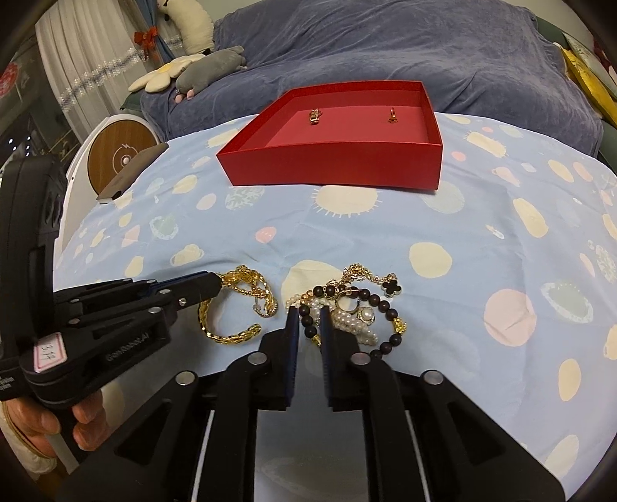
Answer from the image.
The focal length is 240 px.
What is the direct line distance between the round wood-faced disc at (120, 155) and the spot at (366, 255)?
126.0 centimeters
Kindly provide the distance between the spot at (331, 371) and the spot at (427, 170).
18.3 centimeters
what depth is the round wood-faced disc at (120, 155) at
82.1 centimeters
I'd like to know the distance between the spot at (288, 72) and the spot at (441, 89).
57.2 centimeters
